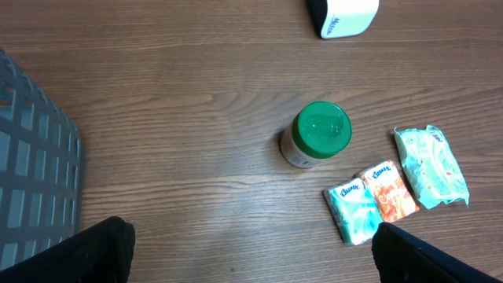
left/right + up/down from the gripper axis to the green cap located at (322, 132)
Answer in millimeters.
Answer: 80 millimeters right / 45 millimeters down.
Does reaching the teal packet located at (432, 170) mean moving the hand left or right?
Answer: Right.
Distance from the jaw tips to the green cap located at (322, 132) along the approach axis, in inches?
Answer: 7.6 inches.
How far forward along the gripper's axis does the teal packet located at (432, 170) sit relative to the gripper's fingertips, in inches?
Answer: 9.2 inches.
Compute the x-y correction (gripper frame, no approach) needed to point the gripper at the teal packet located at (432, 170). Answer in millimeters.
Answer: 255 millimeters right / 120 millimeters down.
